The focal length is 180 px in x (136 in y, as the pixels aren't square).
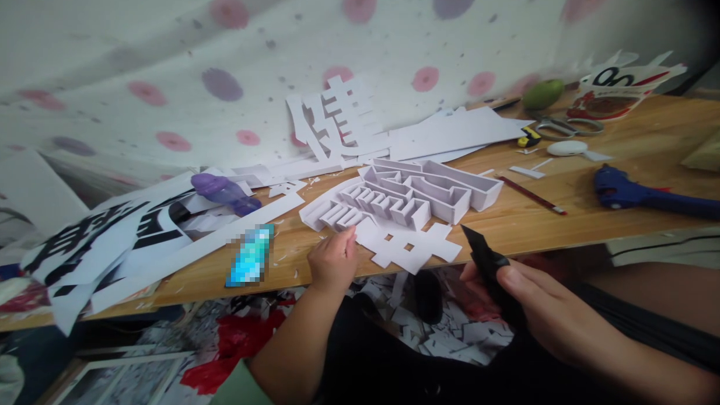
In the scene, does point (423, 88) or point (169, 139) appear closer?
point (423, 88)

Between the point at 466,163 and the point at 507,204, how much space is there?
0.158 metres

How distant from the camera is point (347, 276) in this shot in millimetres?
257

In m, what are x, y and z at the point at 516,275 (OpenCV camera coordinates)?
(0.118, 0.073, 0.139)

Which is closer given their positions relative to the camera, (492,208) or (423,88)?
(492,208)

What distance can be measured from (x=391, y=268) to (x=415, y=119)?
638 millimetres

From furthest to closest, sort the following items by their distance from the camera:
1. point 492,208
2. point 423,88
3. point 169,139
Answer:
point 169,139 > point 423,88 > point 492,208

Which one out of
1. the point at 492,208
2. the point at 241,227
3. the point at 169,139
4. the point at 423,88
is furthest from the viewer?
the point at 169,139

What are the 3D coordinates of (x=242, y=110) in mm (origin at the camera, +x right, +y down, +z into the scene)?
(-366, -381, 560)

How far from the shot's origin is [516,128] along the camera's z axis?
1.412ft

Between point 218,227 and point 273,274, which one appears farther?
point 218,227

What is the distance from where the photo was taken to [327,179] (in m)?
0.552

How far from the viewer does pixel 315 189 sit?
53.2cm

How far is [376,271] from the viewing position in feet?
0.947

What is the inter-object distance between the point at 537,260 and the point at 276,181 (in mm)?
943

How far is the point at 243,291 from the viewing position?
0.336 metres

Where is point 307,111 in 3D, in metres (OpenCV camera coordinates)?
(-0.157, -0.361, 0.539)

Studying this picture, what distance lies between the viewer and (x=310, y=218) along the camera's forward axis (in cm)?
36.0

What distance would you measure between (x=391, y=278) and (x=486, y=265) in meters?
0.891

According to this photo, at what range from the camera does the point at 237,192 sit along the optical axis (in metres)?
0.485

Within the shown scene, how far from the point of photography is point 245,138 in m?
0.645

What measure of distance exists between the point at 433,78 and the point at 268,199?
692mm

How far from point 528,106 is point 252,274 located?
2.829 feet
